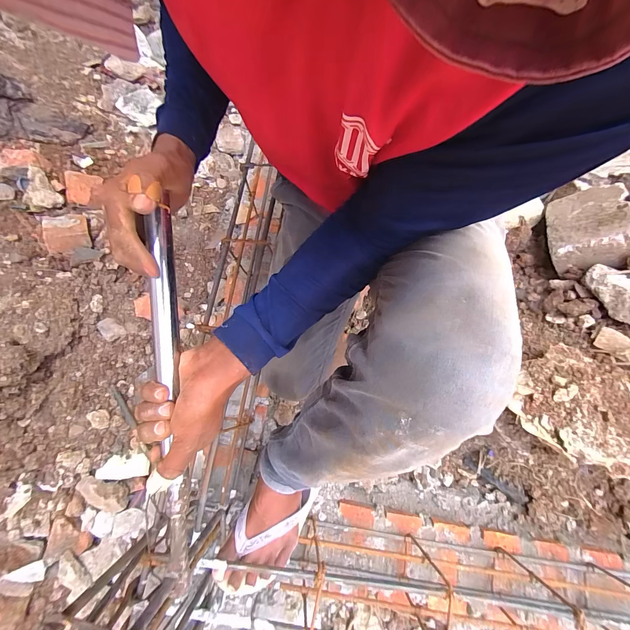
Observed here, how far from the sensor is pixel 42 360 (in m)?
0.558

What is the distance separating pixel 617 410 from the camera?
44.3 centimetres

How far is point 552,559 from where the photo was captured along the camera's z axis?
0.589m

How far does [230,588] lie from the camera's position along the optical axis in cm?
44.5

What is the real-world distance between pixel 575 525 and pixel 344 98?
92.9cm

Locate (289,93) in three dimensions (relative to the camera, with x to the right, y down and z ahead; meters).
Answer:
(-0.020, -0.169, 0.230)

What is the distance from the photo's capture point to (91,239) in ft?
2.141

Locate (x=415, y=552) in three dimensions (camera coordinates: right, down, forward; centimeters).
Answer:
(19.6, 46.1, 58.7)

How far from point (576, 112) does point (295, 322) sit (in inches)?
10.34

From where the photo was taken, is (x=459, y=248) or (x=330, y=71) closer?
(x=330, y=71)

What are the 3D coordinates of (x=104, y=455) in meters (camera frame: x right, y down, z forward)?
(-0.424, 0.282, 0.607)

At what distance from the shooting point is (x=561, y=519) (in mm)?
666

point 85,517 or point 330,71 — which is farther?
point 85,517

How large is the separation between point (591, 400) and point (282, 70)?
58.0 centimetres

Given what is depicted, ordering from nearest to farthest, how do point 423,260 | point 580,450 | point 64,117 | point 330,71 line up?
1. point 330,71
2. point 423,260
3. point 580,450
4. point 64,117

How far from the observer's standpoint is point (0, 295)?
21.91 inches

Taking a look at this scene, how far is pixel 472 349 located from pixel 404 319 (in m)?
0.047

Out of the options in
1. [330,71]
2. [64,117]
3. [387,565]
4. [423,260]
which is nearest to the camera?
[330,71]

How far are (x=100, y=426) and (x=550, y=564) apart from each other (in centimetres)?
92.4

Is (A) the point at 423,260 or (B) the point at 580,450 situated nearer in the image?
(A) the point at 423,260

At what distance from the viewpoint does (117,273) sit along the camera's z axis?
2.190ft

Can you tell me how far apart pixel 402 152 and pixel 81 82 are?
1.096 m

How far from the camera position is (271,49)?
20.4 cm
